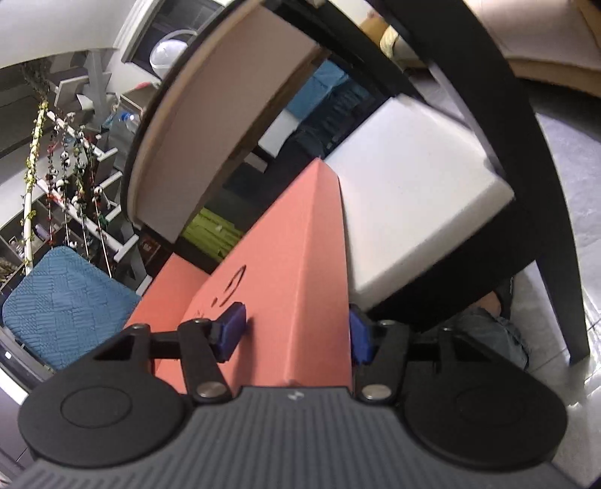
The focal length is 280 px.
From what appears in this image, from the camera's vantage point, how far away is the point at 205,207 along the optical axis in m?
2.055

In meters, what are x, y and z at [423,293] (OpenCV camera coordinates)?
(0.086, 0.033, 0.170)

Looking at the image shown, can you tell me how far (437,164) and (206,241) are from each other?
1.912m

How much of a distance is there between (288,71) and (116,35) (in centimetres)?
261.1

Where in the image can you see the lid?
[296,285]

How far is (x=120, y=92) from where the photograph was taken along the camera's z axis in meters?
2.112

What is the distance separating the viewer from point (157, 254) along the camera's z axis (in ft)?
7.968

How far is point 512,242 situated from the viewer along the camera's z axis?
141 millimetres

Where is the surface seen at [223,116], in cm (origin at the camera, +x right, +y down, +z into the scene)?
(-15.3, -27.7, 55.7)

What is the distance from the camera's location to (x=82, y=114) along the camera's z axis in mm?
1698

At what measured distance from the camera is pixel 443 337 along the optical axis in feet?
0.251

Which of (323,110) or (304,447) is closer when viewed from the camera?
(304,447)

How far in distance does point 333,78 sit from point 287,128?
1.887 ft

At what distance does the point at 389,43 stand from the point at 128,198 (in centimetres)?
162.7

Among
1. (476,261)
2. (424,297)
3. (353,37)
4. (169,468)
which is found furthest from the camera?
(353,37)

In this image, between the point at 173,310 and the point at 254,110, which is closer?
the point at 173,310

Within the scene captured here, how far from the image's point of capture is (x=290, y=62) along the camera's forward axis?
0.483m

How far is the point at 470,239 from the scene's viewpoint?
5.69 inches
